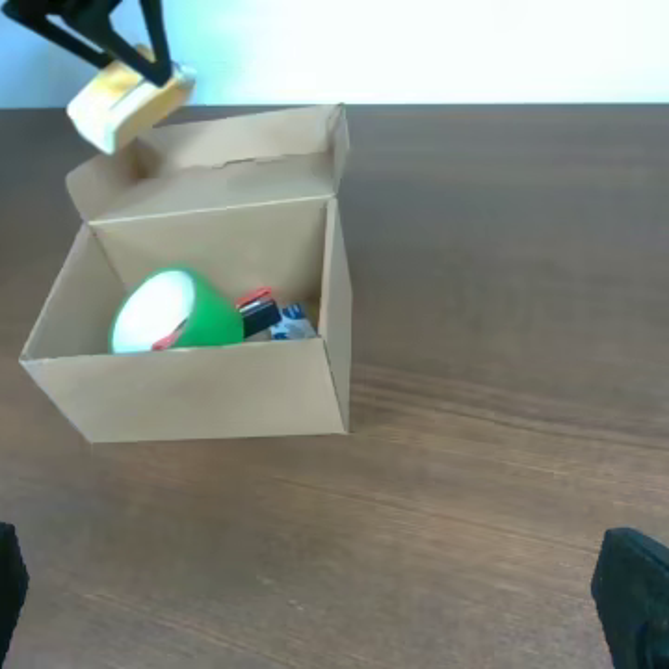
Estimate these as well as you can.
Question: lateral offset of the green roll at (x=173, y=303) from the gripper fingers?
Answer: Left 9.7 centimetres

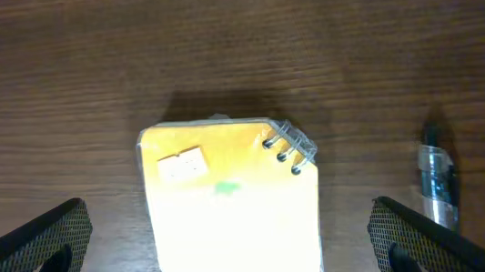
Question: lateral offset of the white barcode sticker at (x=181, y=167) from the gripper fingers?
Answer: Left 2.3 centimetres

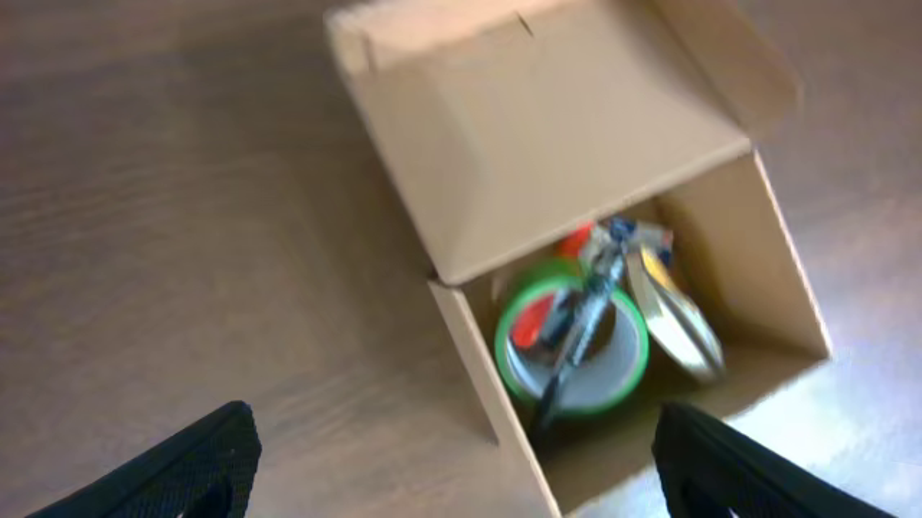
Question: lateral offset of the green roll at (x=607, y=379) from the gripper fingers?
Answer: Right 8.9 centimetres

